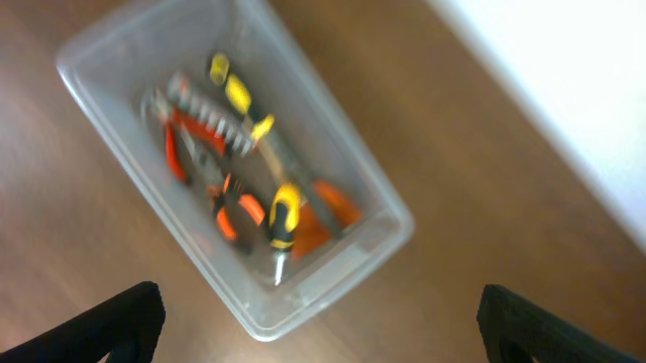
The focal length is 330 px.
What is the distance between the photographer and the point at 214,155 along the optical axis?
391 millimetres

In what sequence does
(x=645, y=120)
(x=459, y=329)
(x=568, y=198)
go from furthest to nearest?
1. (x=568, y=198)
2. (x=459, y=329)
3. (x=645, y=120)

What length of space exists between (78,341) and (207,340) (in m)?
0.362

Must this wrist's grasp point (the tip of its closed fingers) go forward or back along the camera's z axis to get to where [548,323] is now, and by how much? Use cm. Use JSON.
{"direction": "back", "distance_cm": 2.6}

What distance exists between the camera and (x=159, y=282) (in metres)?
0.374

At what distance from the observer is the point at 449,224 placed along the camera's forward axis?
43.2 cm

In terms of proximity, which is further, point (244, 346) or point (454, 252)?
point (454, 252)

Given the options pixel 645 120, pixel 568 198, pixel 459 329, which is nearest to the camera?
pixel 645 120

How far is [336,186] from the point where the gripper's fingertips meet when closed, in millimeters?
318

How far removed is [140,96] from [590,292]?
2.138 feet

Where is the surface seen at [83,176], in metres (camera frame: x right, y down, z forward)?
(-0.268, -0.004, 0.368)

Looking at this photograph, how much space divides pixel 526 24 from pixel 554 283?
0.345 metres

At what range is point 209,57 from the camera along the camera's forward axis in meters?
0.395

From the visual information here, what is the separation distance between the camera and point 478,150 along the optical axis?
0.444 metres

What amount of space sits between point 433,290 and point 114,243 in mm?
391

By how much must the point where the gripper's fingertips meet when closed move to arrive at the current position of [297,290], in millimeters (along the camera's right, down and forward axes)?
(-25, 87, 266)

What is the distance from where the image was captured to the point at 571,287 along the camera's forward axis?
455mm

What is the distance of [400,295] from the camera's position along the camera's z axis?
417 millimetres

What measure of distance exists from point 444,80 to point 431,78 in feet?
0.063

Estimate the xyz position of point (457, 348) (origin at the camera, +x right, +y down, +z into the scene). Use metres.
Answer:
(0.180, 0.220, 0.425)

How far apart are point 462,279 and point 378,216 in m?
0.145

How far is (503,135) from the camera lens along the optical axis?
17.75 inches

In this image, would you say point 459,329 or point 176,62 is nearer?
point 176,62

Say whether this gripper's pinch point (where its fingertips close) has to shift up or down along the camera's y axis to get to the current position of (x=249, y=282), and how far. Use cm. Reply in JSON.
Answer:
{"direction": "down", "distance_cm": 8.7}

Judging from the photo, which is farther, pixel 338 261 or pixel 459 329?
pixel 459 329

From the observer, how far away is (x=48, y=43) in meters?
0.370

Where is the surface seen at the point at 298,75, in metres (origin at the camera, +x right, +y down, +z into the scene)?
(-0.027, -0.133, 0.412)
